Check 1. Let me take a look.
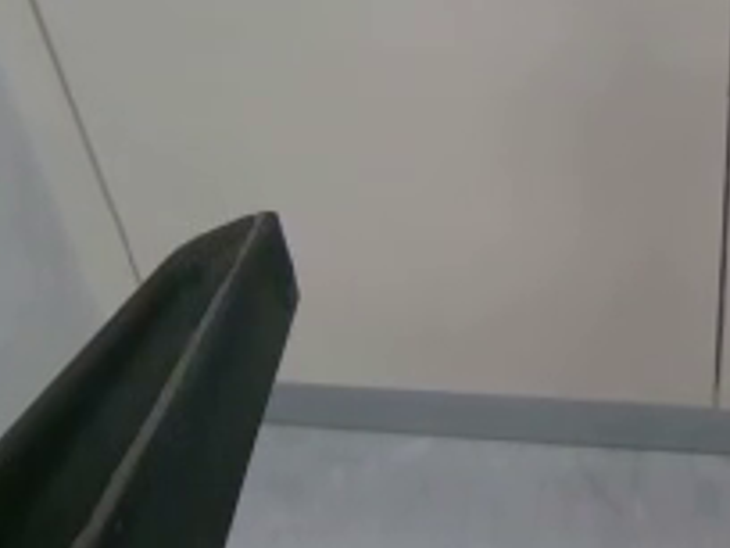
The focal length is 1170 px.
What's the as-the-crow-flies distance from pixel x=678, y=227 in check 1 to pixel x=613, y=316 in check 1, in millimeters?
95 millimetres
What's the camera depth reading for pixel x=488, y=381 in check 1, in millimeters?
870 millimetres
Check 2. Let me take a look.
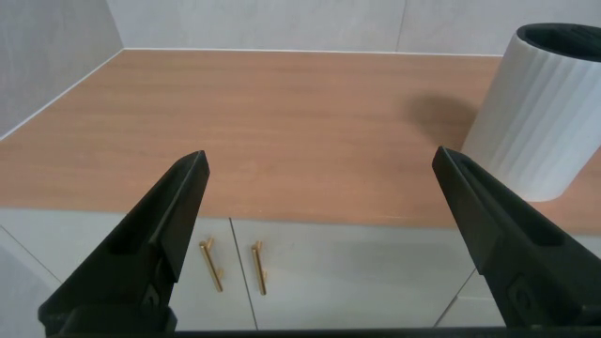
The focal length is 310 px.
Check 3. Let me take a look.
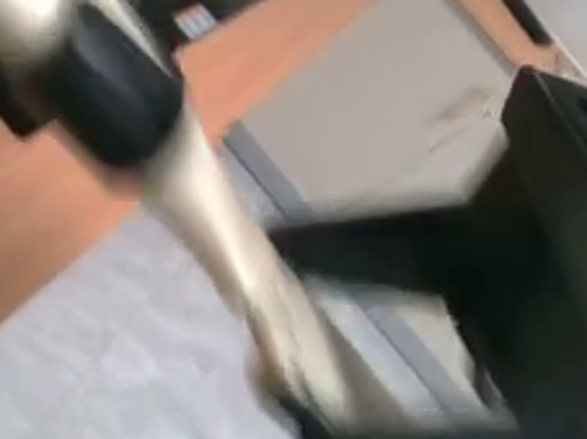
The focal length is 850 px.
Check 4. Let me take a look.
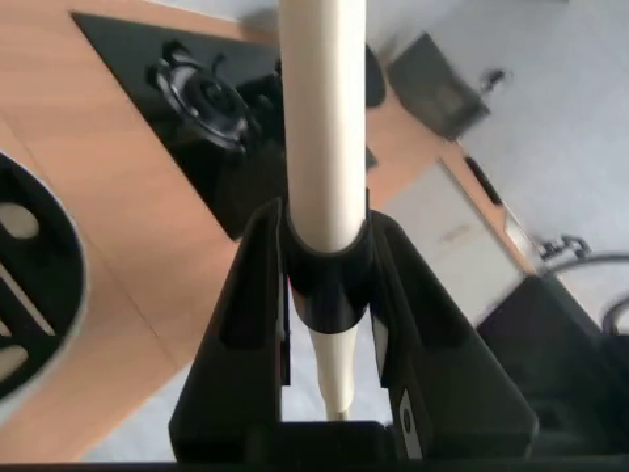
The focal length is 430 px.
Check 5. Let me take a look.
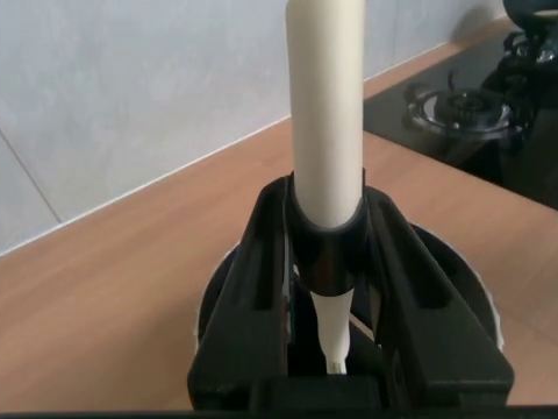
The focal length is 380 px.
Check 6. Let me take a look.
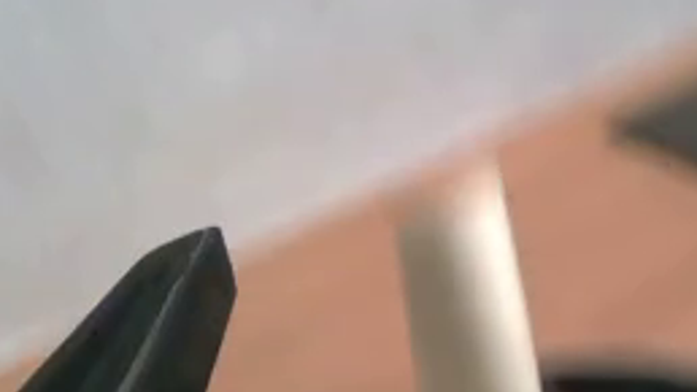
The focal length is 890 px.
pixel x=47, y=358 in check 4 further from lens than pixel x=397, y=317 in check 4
Yes
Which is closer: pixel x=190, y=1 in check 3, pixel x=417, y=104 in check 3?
Pixel x=190, y=1 in check 3
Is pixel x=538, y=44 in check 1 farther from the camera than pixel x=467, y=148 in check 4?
No
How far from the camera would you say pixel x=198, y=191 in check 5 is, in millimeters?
636 millimetres
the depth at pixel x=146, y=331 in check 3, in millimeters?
1750 millimetres
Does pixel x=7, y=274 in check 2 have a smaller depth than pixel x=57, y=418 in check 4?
No
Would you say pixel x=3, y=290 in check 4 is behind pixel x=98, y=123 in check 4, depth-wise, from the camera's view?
No
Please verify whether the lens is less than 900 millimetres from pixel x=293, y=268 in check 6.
Yes
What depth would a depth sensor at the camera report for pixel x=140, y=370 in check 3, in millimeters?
1723 millimetres
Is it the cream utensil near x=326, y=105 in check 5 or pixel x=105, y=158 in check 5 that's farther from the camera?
Pixel x=105, y=158 in check 5
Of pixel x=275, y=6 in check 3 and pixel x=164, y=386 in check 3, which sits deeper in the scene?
Pixel x=164, y=386 in check 3
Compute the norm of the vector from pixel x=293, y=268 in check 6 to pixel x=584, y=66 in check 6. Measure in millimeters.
391 millimetres
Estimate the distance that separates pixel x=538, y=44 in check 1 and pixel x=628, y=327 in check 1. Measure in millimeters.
234 millimetres
